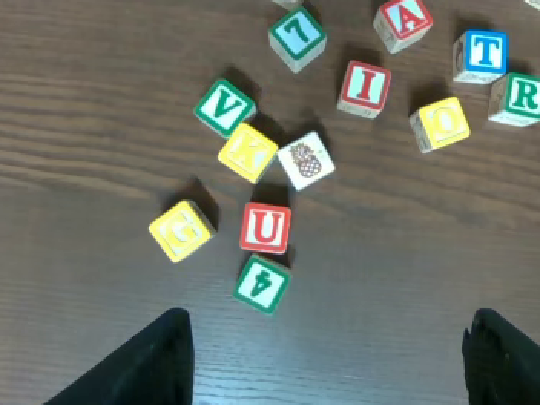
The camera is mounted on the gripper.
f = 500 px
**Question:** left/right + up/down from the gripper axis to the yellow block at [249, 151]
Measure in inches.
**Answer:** left by 2.0 and down by 2.7

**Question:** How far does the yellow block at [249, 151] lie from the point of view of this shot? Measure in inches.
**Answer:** 13.1

